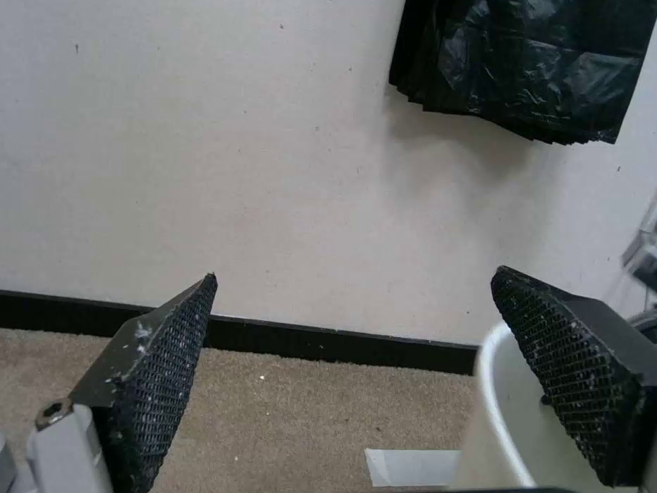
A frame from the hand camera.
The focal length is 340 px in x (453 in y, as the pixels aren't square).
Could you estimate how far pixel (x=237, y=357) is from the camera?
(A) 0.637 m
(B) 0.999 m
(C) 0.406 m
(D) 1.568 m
(A)
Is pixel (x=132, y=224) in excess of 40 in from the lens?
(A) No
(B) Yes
(A)
